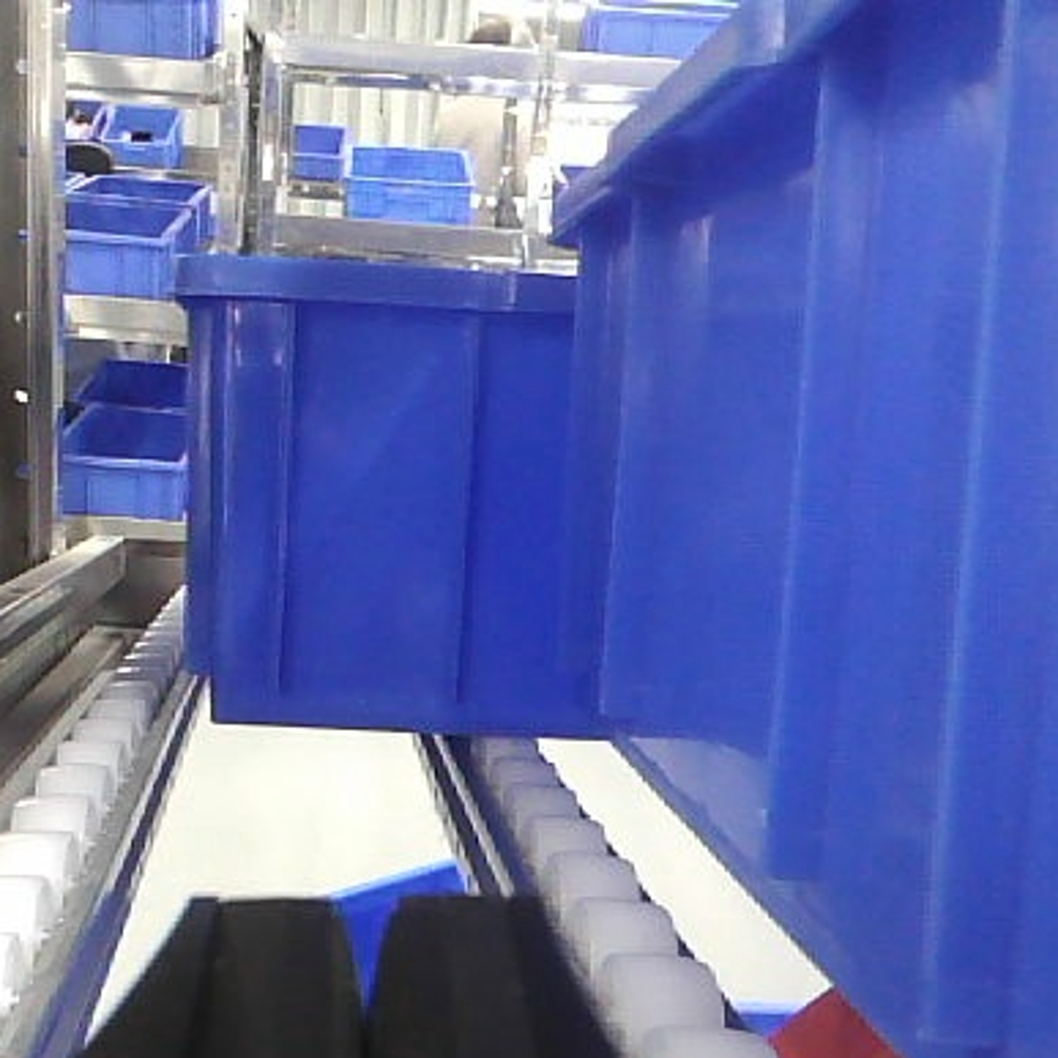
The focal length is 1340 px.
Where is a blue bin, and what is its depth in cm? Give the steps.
Position in the image: (389, 545)
Endpoints: (383, 724), (393, 265)
Size in the image = √((393 − 383)² + (724 − 265)²) = 459 px
Actual size ≈ 17.6 cm
Distance = focal length × actual size ÷ size in the image = 1340 × 17.6 ÷ 459 = 51.4 cm
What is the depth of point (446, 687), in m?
0.529
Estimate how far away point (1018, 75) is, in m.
0.184
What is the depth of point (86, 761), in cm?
48.1
